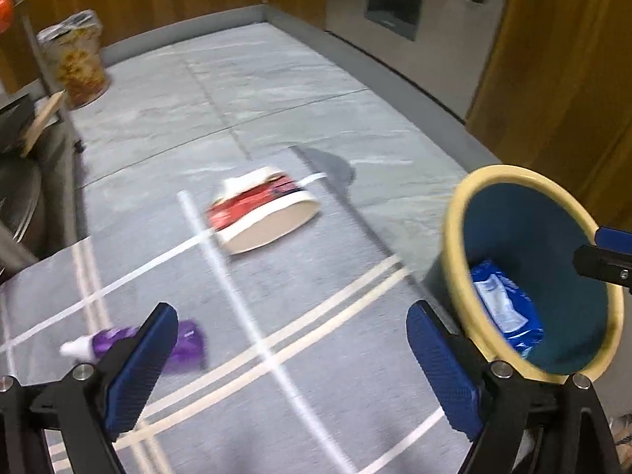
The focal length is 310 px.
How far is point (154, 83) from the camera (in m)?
0.915
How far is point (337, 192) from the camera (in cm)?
31.0
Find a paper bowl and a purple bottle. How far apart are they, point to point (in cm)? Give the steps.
Paper bowl: pixel (265, 213), depth ≈ 26.2 cm
Purple bottle: pixel (186, 343), depth ≈ 20.1 cm
Difference in the image plane ≈ 10.7 cm
Depth difference = 26.2 − 20.1 = 6.1 cm
Distance = √(difference in the image plane² + depth difference²) = √(10.7² + 6.1²) = 12.3 cm
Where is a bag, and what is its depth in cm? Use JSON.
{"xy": [76, 57], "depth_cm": 72.5}
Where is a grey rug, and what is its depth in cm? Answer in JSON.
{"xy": [293, 323], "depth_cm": 23.7}
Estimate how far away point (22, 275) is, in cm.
24.8
